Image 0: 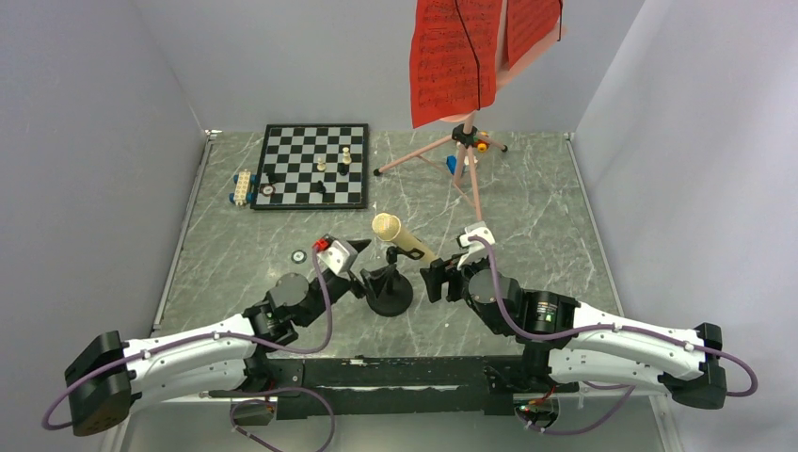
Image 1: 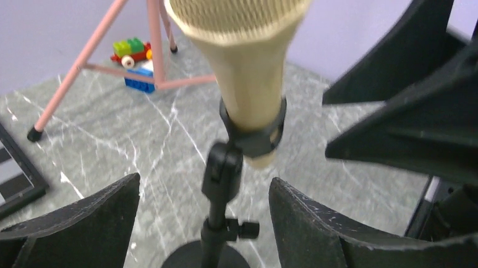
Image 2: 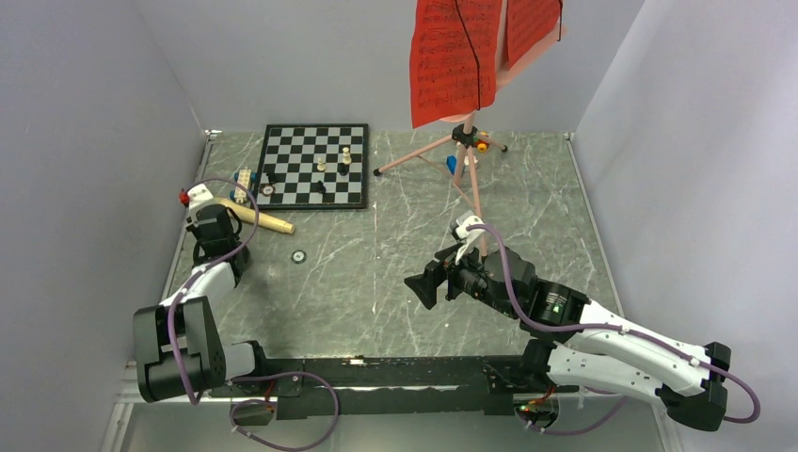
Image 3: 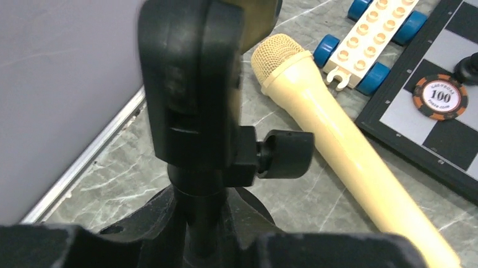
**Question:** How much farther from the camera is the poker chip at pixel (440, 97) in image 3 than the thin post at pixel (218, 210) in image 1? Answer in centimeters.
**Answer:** 3.4 cm

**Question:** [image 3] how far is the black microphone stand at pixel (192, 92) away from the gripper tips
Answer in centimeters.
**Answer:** 8.7 cm

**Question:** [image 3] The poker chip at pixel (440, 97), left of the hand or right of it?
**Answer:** right

